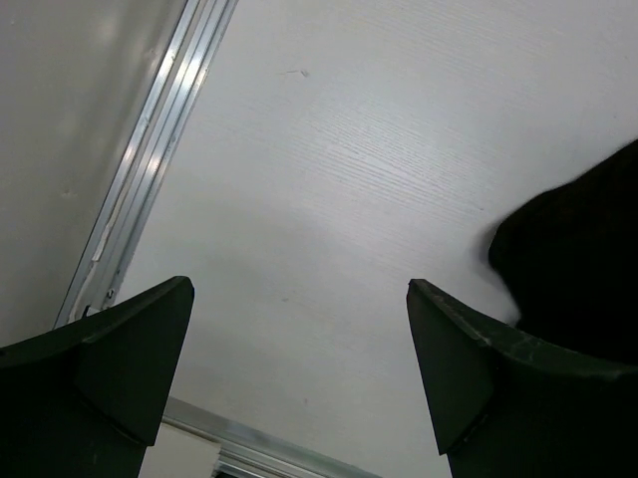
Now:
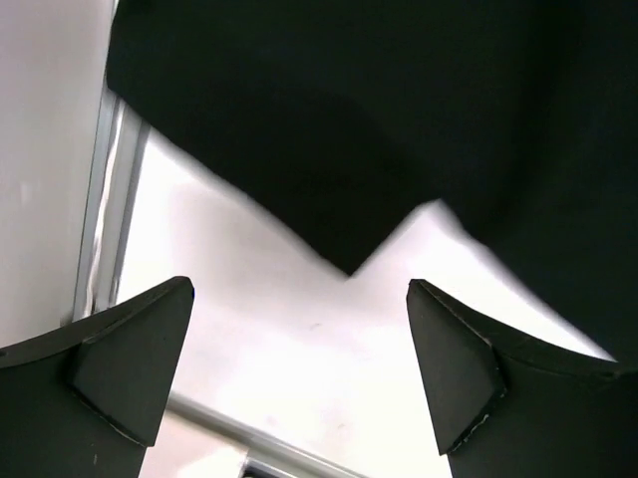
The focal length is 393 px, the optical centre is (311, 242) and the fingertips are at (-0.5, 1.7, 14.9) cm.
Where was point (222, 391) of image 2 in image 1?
[200, 381]
